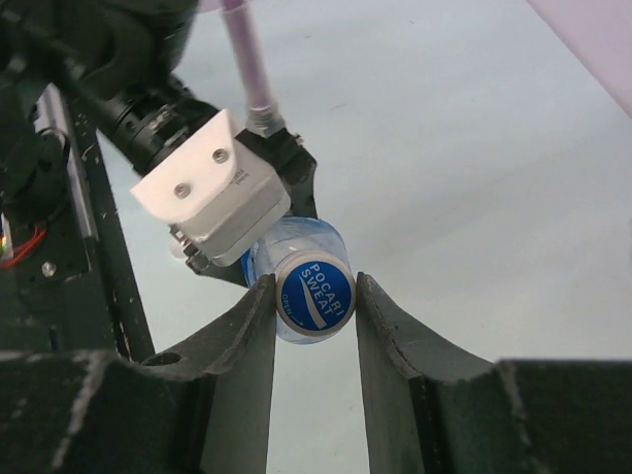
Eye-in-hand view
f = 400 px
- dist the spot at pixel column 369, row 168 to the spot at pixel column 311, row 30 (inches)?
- roughly 10.0 inches
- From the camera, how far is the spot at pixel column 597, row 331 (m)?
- roughly 0.440 meters
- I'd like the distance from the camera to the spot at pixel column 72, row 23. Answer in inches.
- roughly 6.7 inches
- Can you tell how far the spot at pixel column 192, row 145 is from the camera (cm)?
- roughly 15.6 centimeters
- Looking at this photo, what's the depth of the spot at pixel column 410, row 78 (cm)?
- roughly 57.3 centimeters
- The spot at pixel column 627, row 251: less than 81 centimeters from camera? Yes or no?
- yes
